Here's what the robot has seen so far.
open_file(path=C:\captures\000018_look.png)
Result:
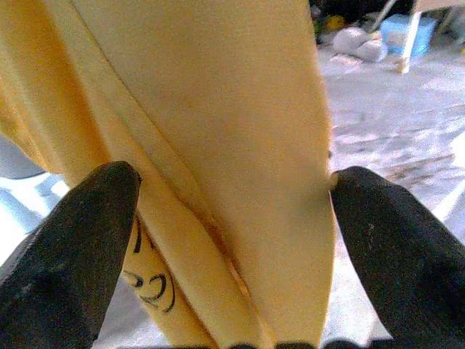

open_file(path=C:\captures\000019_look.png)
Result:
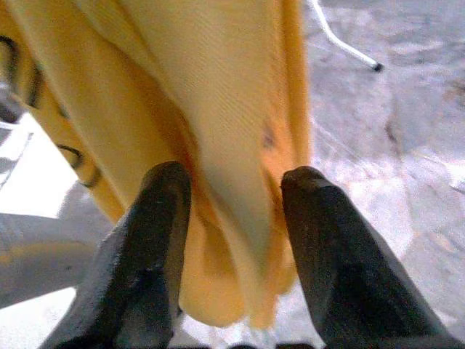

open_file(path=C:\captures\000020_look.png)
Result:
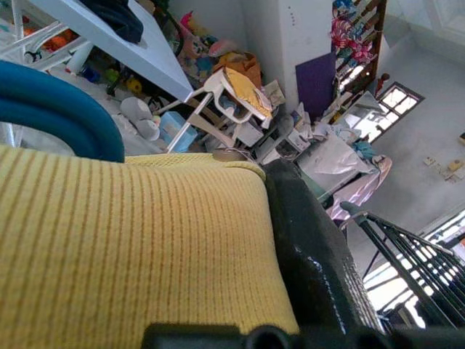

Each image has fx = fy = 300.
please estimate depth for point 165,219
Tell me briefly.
Estimated at 6.4 centimeters.
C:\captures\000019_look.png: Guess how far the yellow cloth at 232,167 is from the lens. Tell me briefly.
Roughly 8.5 centimeters.
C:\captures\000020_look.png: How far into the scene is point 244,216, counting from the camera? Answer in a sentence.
It's 6.3 centimeters away.
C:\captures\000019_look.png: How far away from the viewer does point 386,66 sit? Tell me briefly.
106.0 centimeters from the camera.
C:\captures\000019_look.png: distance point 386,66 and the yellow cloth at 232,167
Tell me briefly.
Roughly 118.8 centimeters in a straight line.
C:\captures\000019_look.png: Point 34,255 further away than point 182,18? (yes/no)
yes
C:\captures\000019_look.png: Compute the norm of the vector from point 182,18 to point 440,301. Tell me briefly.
About 83.0 centimeters.
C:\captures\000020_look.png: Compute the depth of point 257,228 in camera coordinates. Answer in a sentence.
It's 6.4 centimeters away.
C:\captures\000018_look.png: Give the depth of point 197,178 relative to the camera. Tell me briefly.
10.6 centimeters, roughly.
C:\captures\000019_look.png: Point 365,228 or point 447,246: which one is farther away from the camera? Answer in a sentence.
Point 447,246 is farther.
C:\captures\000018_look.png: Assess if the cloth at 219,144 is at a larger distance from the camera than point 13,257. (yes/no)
yes
